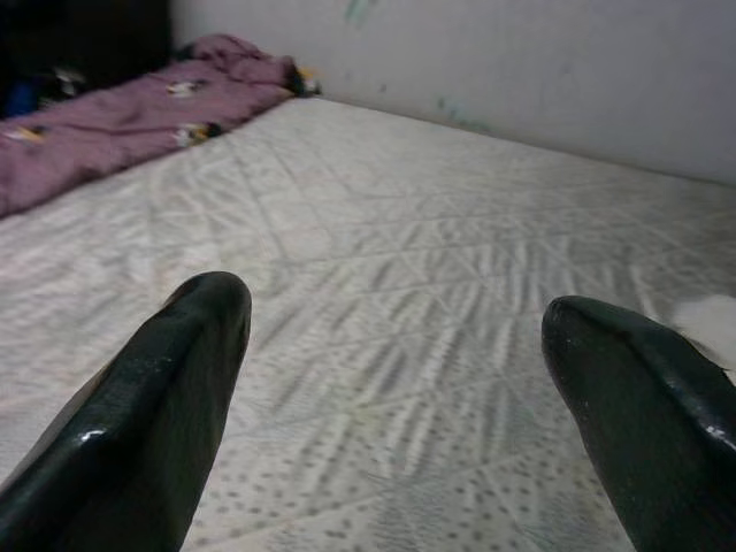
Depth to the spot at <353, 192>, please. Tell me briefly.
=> Looks like 94.0 cm.
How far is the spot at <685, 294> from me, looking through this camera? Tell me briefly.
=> Maybe 75.8 cm.
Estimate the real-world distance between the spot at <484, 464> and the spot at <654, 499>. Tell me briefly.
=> 43.8 cm or so.
